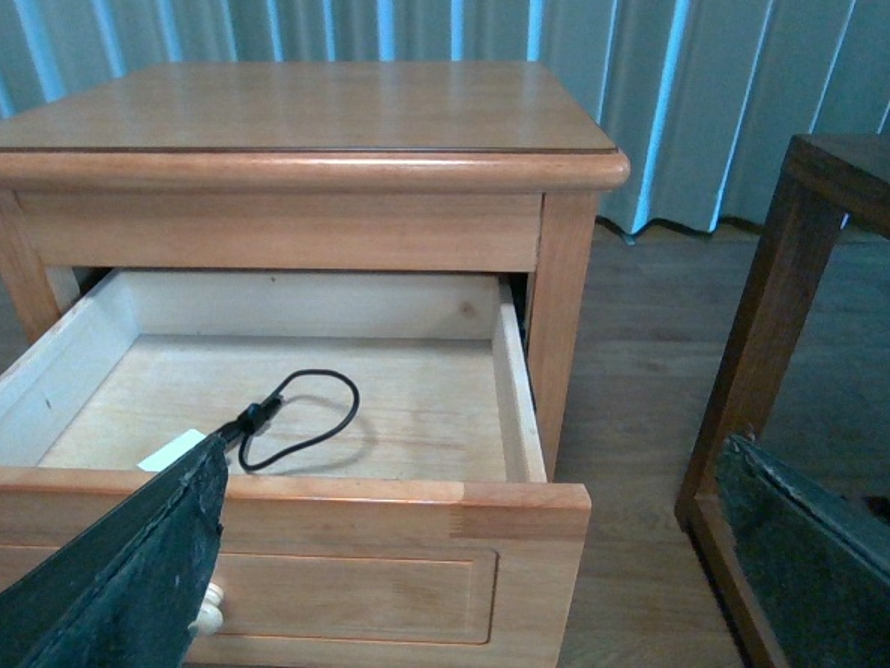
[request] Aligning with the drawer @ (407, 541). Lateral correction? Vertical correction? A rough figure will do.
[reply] Slide 1 cm to the left and 16 cm down.
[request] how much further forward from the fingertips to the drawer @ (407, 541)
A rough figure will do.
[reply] 11 cm forward.
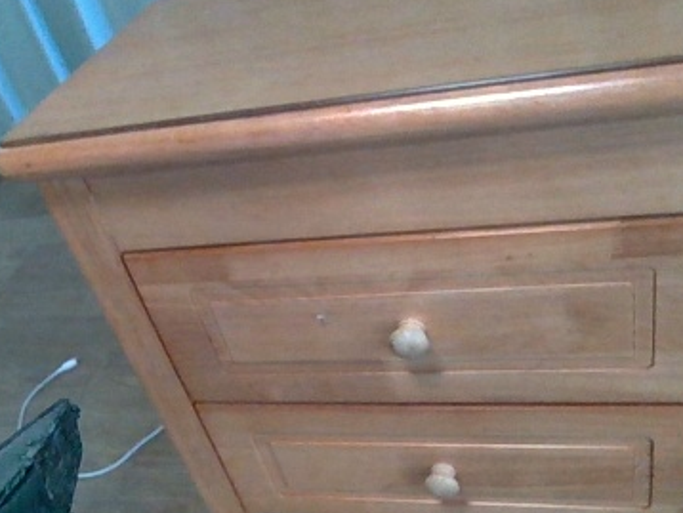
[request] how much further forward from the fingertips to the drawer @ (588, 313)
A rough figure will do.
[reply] 30 cm forward.
